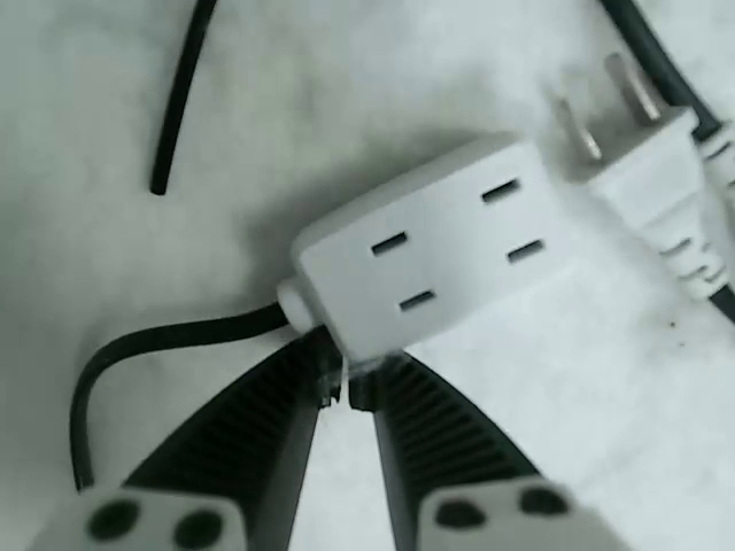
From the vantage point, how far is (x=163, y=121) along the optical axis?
0.108 meters

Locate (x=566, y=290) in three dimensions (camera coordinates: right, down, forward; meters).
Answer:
(0.043, 0.003, 0.118)

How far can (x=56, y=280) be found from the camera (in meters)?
0.117

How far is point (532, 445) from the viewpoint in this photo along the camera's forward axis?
0.421 ft

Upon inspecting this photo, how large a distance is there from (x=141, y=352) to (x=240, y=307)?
0.025 meters

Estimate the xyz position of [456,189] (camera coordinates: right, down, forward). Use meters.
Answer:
(0.015, -0.016, 0.098)

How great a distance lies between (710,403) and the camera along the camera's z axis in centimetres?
12.6

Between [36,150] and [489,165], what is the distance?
0.094 metres

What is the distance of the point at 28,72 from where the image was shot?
0.105 meters

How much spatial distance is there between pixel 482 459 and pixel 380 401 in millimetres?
27

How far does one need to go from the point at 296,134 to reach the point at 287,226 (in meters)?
0.020

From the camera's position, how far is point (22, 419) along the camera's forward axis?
12.6 cm

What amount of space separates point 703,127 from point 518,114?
37 mm

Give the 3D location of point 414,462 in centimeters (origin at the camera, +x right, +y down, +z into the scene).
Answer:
(0.6, 3.3, 9.1)

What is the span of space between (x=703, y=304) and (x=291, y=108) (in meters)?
0.102

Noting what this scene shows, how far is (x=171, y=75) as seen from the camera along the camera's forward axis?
10.6cm

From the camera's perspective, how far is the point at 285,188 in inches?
4.40

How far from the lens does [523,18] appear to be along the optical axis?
0.103 metres
